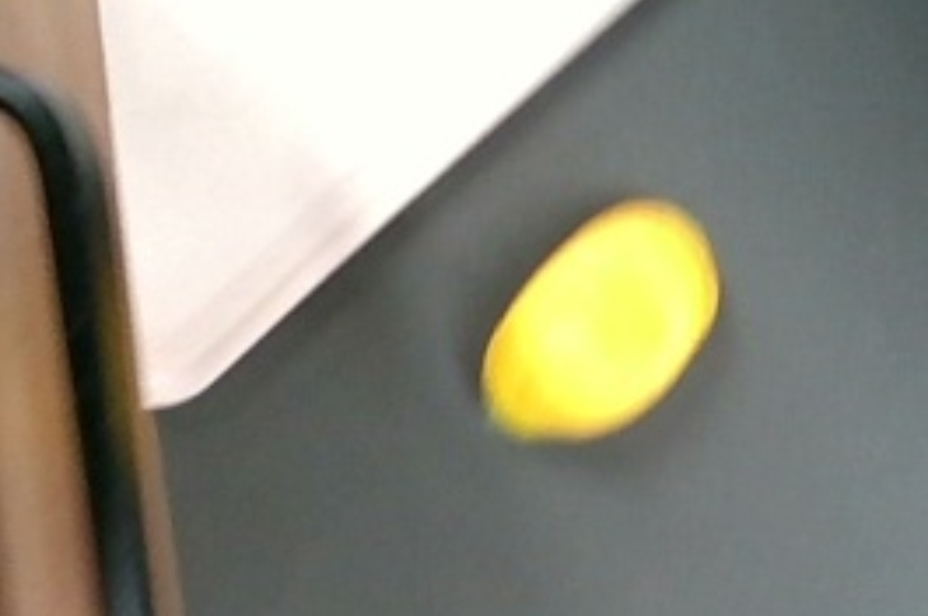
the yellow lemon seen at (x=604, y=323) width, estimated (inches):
2.1
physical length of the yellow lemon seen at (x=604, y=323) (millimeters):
88
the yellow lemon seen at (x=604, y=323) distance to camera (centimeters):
41.7
